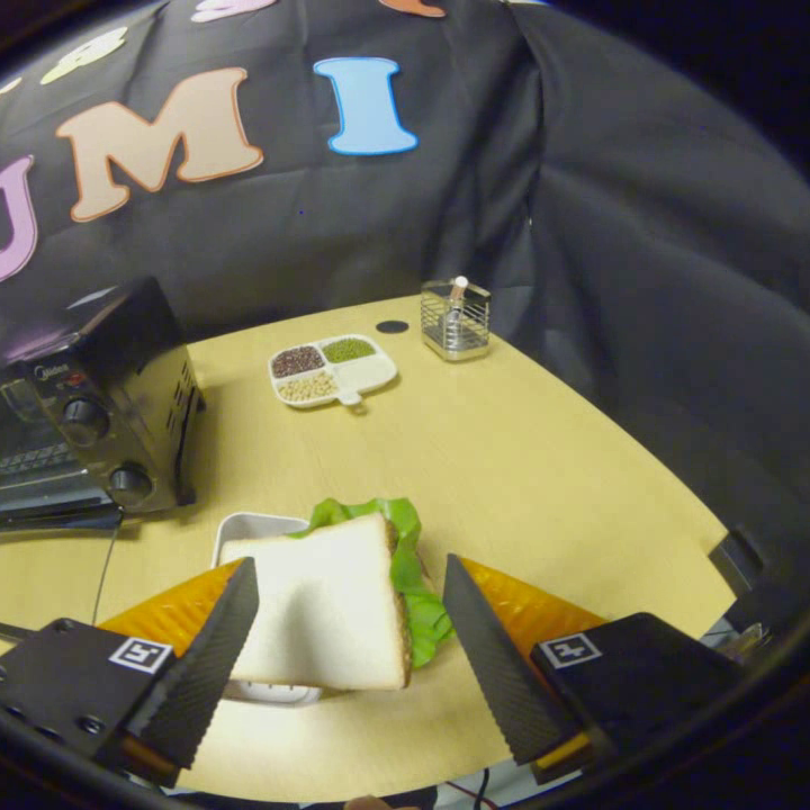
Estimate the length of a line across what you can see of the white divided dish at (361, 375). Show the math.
True size ≈ 15.5 cm
Edge pixels: (272, 387), (390, 360)
Size in pixels = √((390 − 272)² + (387 − 360)²) = 121 px
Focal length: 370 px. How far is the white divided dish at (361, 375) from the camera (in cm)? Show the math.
Depth = focal length × true size ÷ size in pixels = 370 × 15.5 ÷ 121 = 47.4 cm
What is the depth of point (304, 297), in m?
0.680
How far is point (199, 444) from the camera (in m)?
0.384
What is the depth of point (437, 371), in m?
0.451
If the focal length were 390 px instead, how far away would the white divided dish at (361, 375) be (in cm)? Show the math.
Depth = focal length × true size ÷ size in pixels = 390 × 15.5 ÷ 121 = 50.0 cm
